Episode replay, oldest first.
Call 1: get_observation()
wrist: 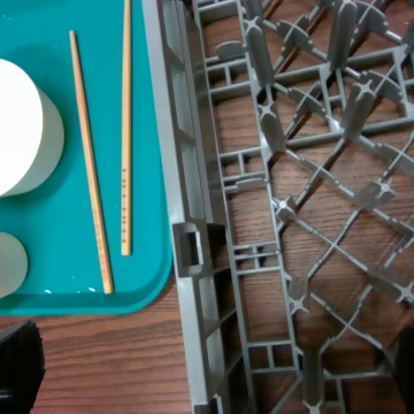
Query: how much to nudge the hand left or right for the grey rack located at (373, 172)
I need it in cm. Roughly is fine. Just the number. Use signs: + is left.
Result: -11
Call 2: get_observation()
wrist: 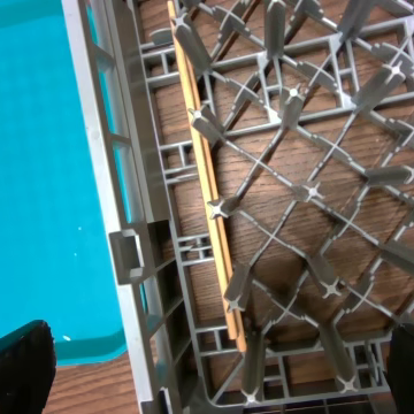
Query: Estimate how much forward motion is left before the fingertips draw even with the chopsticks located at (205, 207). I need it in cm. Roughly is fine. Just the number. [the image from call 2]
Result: 18
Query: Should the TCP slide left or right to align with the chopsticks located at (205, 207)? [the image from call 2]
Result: left
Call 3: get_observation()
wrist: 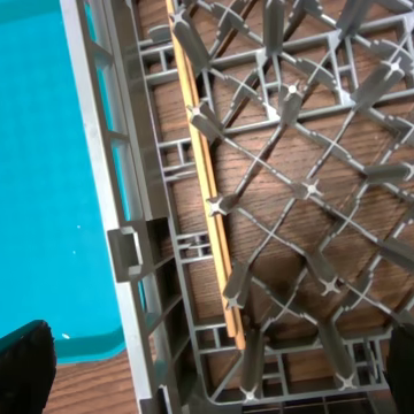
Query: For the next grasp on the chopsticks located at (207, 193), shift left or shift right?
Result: left
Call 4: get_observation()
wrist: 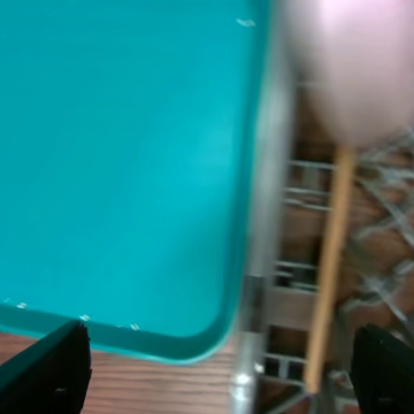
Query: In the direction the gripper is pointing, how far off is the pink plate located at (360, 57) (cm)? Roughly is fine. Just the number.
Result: 4
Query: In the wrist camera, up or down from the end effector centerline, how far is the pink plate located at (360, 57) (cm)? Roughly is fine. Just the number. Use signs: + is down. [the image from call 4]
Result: -7
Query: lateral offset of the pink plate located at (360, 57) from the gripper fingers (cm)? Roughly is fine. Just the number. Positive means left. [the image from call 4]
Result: -4
